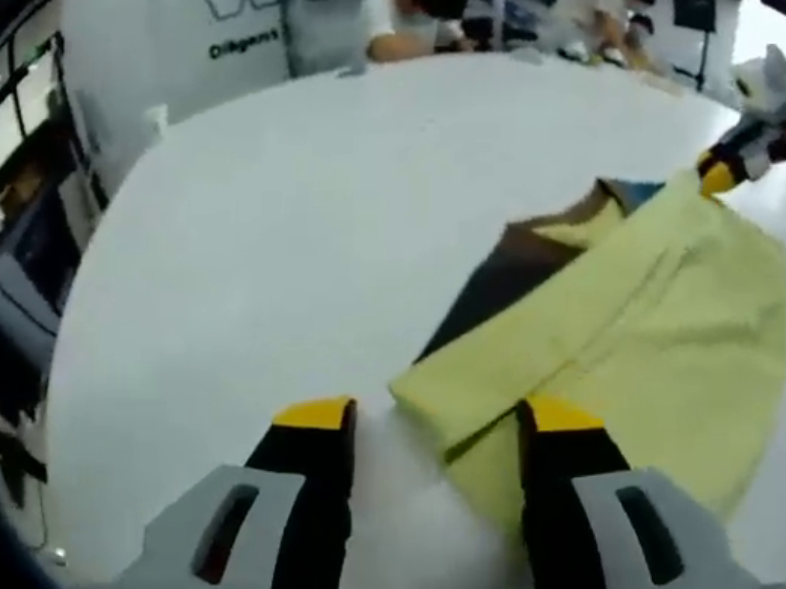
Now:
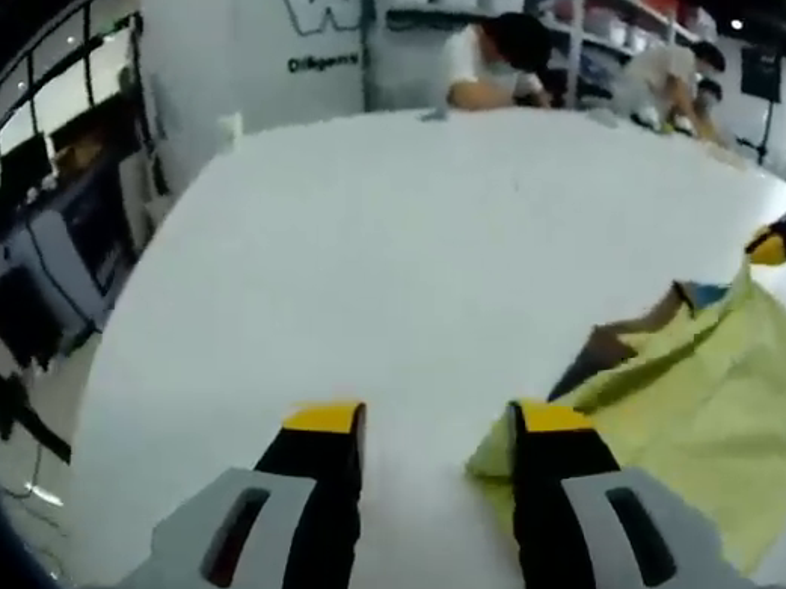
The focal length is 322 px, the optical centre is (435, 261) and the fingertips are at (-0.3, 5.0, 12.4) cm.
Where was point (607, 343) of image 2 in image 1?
[522, 239]
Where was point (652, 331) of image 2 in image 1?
[574, 224]
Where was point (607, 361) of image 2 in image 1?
[526, 259]
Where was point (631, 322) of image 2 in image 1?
[549, 217]
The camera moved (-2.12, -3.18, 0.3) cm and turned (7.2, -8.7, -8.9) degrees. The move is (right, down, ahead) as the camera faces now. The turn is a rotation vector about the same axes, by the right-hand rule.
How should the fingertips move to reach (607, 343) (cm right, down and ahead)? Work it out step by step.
Match in image 1: (522, 239)
Lens distortion: too large to triangulate
Depth: about 18.9 cm
Right of the camera: about 11.5 cm
Down from the camera: about 5.5 cm
From the fingertips = (right, down, depth) - fingertips = (11.5, 5.5, 18.9) - (-0.3, 5.0, 12.4) = (11.8, 0.5, 6.5) cm
Would closing now pinch that exact spot? no
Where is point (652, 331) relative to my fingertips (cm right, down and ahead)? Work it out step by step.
Match in image 1: (574, 224)
Lens distortion: too large to triangulate
Depth: about 19.7 cm
Right of the camera: about 16.3 cm
Down from the camera: about 5.2 cm
From the fingertips = (right, down, depth) - fingertips = (16.3, 5.2, 19.7) - (-0.3, 5.0, 12.4) = (16.6, 0.2, 7.3) cm
Would closing now pinch that exact spot? no
